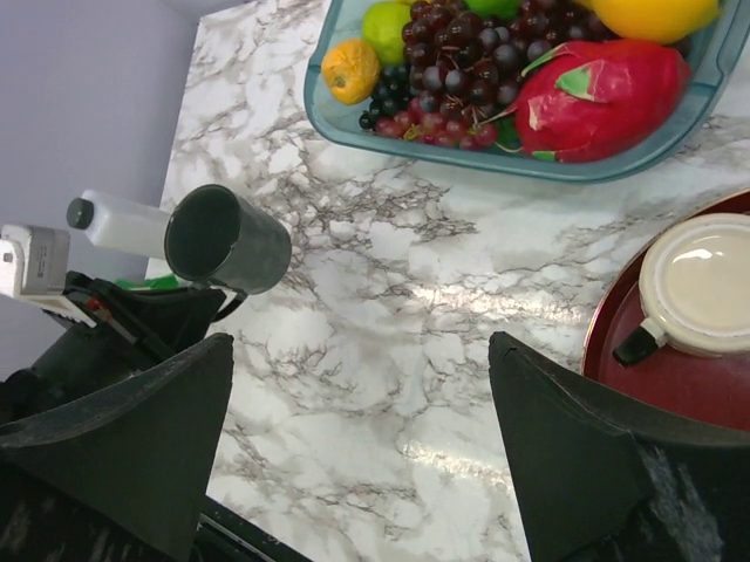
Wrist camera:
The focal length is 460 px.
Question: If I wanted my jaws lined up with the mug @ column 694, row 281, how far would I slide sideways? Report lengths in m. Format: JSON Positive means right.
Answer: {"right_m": 0.197}

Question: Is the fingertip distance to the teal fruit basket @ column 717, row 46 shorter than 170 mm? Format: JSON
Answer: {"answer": false}

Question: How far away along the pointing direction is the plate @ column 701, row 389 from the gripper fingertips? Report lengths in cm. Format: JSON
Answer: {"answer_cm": 7.2}

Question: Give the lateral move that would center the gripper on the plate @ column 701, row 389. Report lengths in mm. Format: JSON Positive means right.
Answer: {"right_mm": 243}

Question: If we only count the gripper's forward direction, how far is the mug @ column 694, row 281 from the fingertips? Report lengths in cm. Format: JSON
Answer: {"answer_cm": 9.5}

